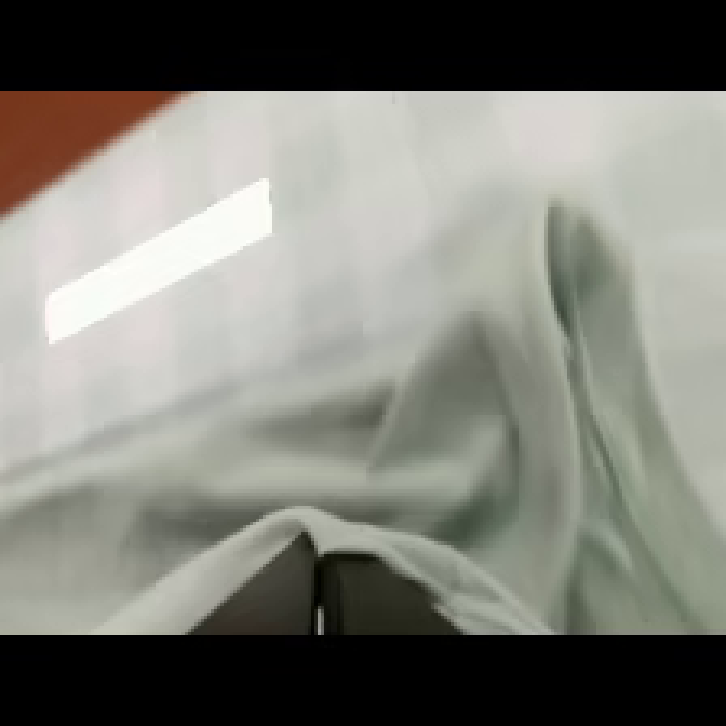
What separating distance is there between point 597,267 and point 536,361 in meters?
0.043

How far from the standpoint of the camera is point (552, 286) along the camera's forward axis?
29.2 centimetres

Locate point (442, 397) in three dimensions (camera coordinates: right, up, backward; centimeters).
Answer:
(5.2, 0.3, -30.4)

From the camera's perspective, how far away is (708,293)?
261 mm

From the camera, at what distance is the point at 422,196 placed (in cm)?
33.8

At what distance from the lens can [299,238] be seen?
14.79 inches

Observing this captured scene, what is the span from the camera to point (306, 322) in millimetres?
365

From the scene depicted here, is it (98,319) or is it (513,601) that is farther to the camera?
(98,319)

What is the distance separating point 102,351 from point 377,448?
0.689 ft

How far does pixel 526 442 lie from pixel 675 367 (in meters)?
0.058

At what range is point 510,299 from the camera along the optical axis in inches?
11.74

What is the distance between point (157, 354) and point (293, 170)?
128 millimetres

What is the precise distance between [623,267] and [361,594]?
0.624 ft

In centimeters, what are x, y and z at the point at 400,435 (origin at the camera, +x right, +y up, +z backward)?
(3.6, -1.3, -31.2)

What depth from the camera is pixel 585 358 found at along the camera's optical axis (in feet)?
0.919

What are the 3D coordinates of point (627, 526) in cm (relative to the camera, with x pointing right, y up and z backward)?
(11.0, -4.3, -26.1)

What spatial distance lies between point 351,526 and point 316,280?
0.125 metres

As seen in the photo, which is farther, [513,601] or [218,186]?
[218,186]

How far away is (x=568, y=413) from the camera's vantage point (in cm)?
27.4

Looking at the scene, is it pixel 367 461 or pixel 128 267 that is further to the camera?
pixel 128 267

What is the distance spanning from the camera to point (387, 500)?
1.009ft
